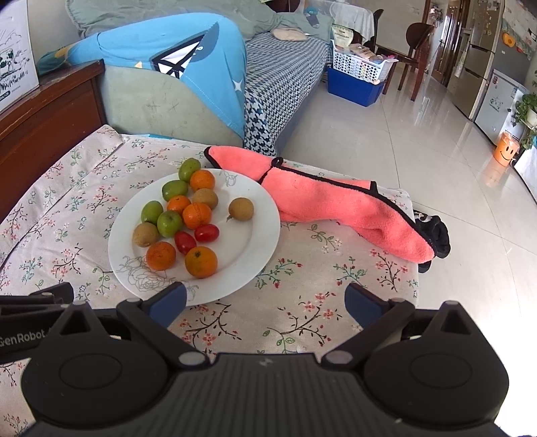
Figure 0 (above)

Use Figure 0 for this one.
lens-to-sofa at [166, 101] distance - 386 mm
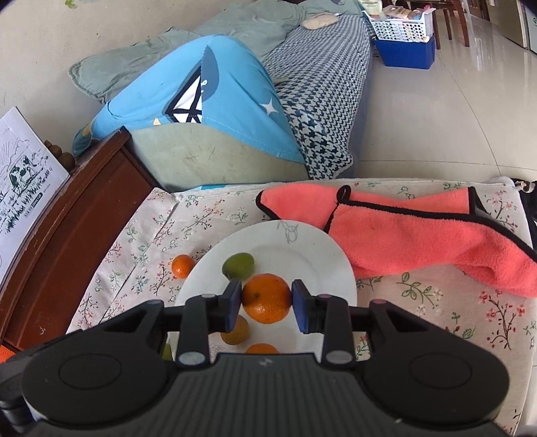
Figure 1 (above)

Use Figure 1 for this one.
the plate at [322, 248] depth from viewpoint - 235 mm
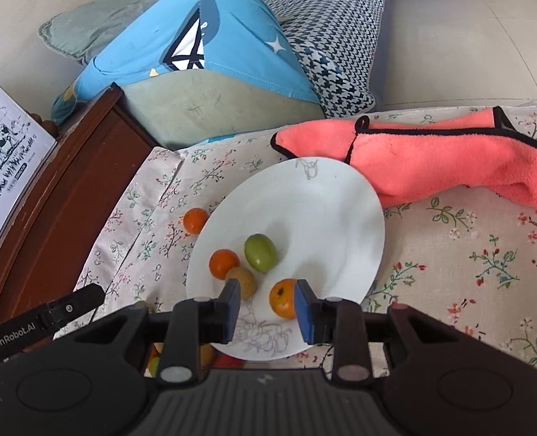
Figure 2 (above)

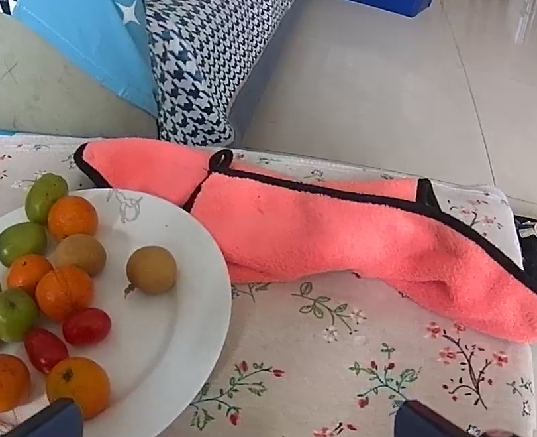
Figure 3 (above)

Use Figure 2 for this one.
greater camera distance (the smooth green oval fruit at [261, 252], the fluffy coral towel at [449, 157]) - the smooth green oval fruit
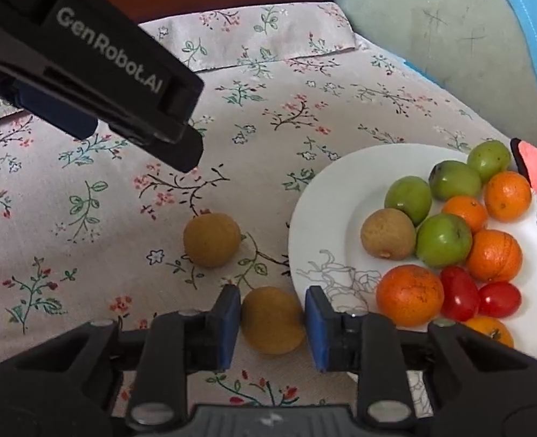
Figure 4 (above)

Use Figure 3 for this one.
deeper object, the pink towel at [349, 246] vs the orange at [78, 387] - the pink towel
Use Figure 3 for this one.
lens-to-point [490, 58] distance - 1391 mm
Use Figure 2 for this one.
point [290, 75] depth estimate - 350 mm
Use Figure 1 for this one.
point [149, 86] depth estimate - 305 mm
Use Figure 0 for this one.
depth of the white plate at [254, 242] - 264 mm
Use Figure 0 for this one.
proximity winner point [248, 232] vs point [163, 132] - point [248, 232]
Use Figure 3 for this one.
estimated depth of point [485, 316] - 261 mm
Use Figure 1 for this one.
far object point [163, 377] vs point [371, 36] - point [371, 36]
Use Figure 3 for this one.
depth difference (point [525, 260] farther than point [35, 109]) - 254 mm
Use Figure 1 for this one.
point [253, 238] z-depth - 289 mm
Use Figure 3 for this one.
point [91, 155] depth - 346 mm
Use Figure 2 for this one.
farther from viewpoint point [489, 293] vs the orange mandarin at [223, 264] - the orange mandarin at [223, 264]
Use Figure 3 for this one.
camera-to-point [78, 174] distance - 374 mm
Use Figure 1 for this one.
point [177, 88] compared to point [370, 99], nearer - point [177, 88]
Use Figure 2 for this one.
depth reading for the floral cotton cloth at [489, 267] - 174 mm
